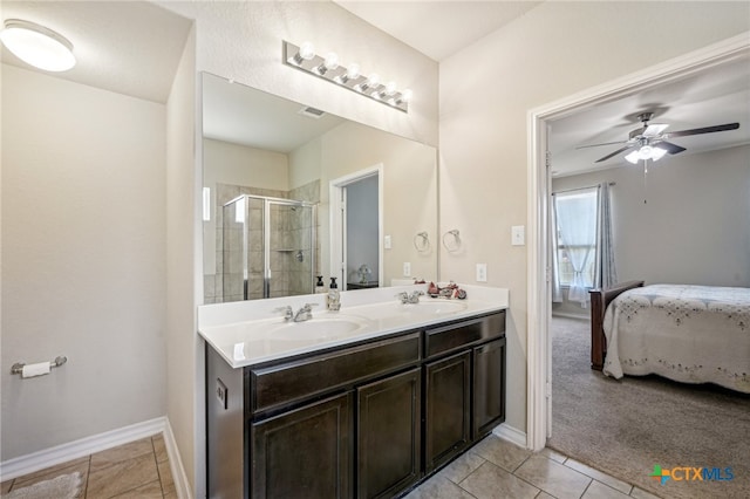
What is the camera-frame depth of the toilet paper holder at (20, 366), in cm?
190.0
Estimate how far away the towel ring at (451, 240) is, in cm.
242.5
